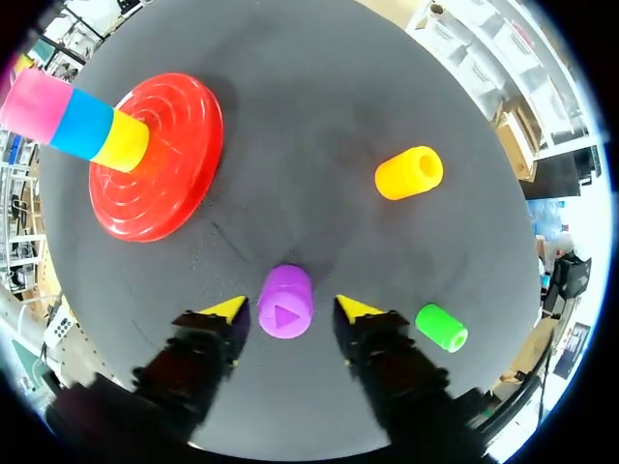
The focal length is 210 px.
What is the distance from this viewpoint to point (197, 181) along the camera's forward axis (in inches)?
5.36

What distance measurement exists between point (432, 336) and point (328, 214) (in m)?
0.141

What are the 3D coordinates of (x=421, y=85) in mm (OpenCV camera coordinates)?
(129, -148, 148)

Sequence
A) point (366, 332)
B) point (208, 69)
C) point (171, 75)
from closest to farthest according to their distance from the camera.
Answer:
point (366, 332), point (171, 75), point (208, 69)

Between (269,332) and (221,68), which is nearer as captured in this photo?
(269,332)

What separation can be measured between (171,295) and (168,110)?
16.5cm

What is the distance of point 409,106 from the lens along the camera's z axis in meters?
0.150

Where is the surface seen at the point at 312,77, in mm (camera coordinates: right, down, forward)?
(13, -135, 151)

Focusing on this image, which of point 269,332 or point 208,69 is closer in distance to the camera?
point 269,332

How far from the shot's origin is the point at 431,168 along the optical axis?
10.3 centimetres

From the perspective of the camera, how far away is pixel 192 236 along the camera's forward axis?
6.07 inches

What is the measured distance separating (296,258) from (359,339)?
87 mm

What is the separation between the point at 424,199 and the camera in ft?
0.500

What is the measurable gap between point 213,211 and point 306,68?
0.512ft

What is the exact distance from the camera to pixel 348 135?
15.2 centimetres

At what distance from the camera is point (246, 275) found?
0.155 metres

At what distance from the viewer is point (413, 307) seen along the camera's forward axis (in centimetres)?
15.5
